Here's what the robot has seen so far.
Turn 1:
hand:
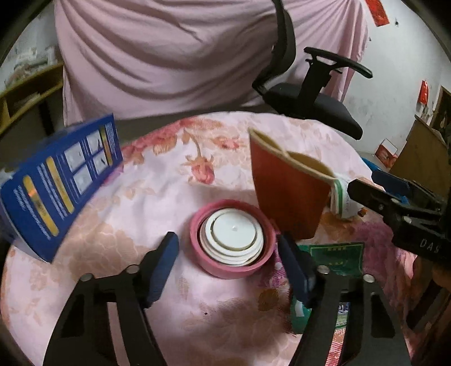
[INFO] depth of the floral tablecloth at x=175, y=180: 15.7cm
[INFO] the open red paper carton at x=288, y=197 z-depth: 10.5cm
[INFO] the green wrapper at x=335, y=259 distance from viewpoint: 10.8cm
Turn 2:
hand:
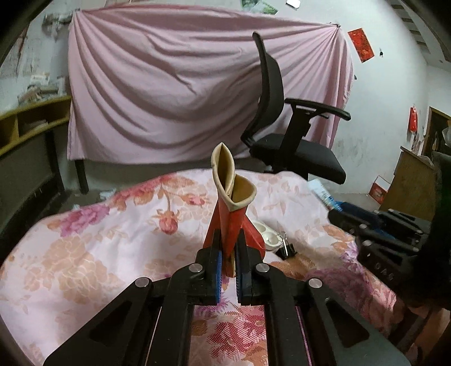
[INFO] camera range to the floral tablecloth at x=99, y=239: 15.5cm
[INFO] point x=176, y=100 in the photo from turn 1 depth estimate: 81.9cm
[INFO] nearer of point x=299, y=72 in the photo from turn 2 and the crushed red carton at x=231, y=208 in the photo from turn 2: the crushed red carton at x=231, y=208 in the photo from turn 2
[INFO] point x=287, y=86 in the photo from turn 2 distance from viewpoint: 91.4cm
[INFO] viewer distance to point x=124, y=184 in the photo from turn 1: 15.2cm
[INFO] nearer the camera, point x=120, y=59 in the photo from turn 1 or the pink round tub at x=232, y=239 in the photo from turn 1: the pink round tub at x=232, y=239 in the photo from turn 1
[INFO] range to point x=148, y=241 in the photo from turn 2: 17.0cm
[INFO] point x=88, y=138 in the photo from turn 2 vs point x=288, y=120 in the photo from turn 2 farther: point x=288, y=120 in the photo from turn 2
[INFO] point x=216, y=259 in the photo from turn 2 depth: 8.1cm
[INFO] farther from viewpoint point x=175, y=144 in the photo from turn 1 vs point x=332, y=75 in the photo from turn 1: point x=332, y=75 in the photo from turn 1
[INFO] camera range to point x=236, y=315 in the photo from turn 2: 11.3cm
